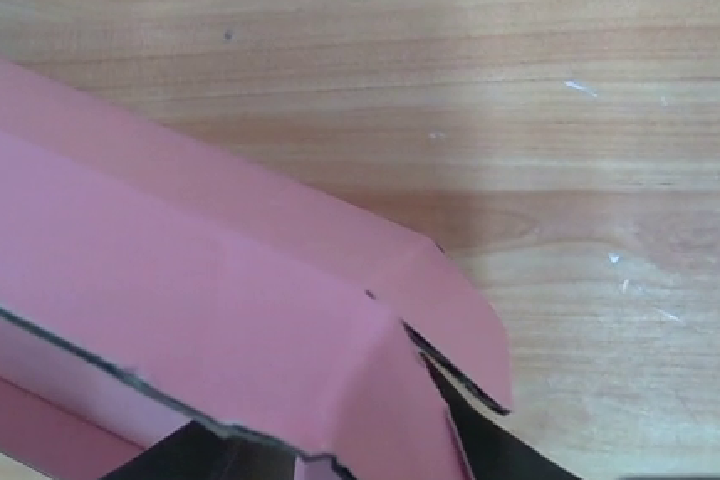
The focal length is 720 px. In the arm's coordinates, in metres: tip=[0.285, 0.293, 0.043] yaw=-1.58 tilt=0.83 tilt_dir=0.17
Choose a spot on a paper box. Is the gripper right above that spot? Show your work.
Paper box: at (141, 289)
Going straight down, the gripper lands at: (350, 351)
Offset right in the picture ~ -0.001 m
Offset up in the picture ~ 0.022 m
Picture right, in the arm's axes = (cos(yaw), sin(yaw)) = (cos(-1.58), sin(-1.58)) = (-0.009, -1.000)
Picture up, in the arm's axes = (-sin(yaw), cos(yaw)) = (1.000, -0.009)
Move = offset right * picture right + offset up * picture up = -0.001 * (-0.009, -1.000) + 0.022 * (1.000, -0.009) = (0.022, 0.001) m
Goal = tip + move = (0.285, 0.293) + (0.022, 0.001) = (0.307, 0.294) m
Distance to move = sqrt(0.022**2 + 0.001**2) = 0.022 m
Lined up (within 0.02 m)? 0.022 >= 0.02, so no
